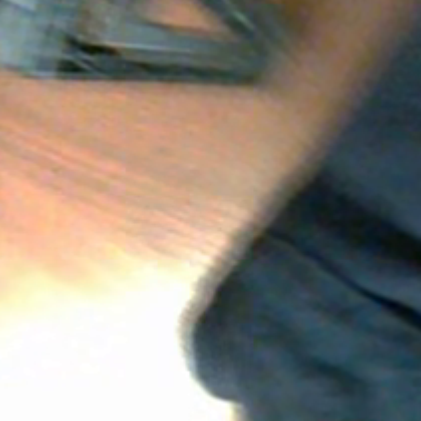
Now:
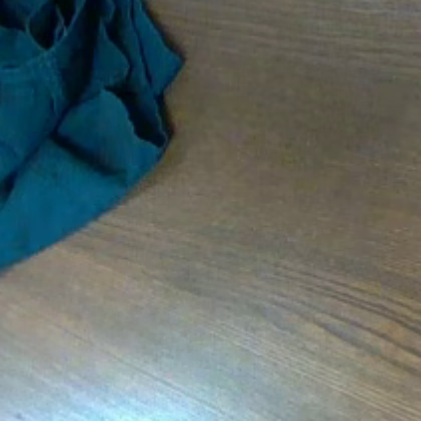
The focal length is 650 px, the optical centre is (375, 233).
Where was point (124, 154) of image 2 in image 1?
hidden
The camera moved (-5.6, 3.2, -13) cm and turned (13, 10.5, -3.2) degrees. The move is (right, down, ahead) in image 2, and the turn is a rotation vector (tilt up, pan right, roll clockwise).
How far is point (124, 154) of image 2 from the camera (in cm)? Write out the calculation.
In image 1: hidden, so can't triangulate
Depth by eye: about 47.6 cm
